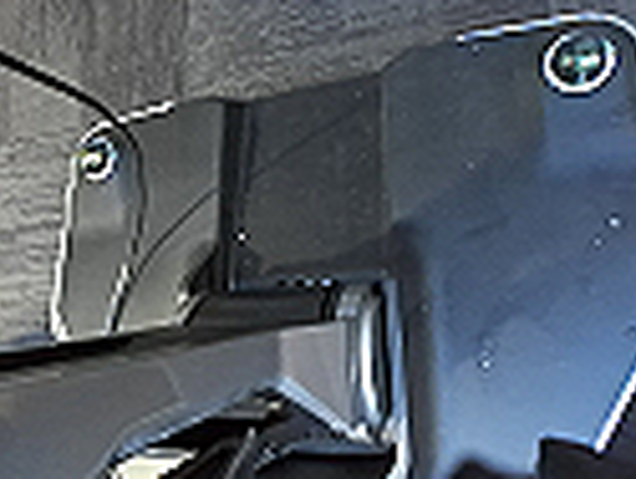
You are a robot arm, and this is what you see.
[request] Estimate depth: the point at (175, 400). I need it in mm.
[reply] 172 millimeters
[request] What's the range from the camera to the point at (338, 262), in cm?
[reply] 46.7 centimeters
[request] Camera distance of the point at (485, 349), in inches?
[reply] 14.8 inches
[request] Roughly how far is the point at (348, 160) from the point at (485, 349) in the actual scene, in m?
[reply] 0.247 meters
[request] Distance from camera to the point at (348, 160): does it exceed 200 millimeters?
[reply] yes
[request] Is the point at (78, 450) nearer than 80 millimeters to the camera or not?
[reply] no
